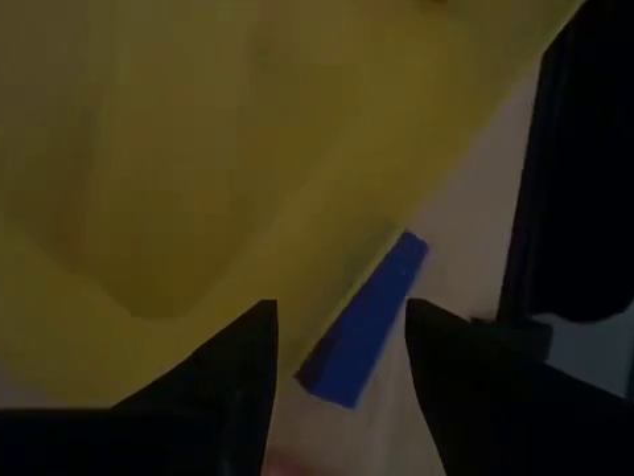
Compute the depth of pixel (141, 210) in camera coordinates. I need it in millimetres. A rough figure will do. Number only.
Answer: 147
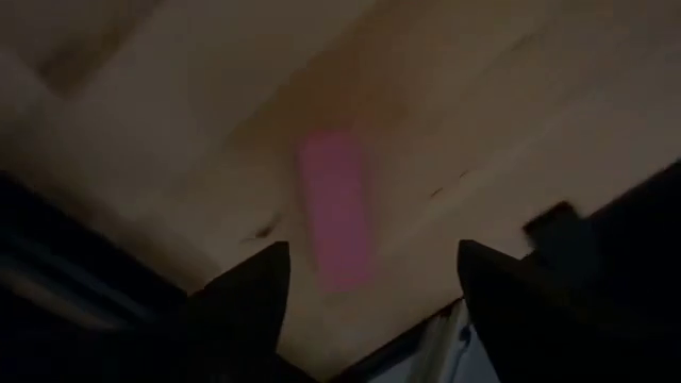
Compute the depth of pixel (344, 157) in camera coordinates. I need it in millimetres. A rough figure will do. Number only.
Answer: 152
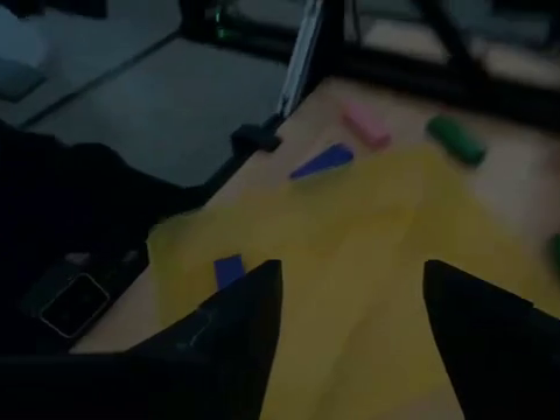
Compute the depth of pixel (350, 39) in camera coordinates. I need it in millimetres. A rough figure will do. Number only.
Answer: 530
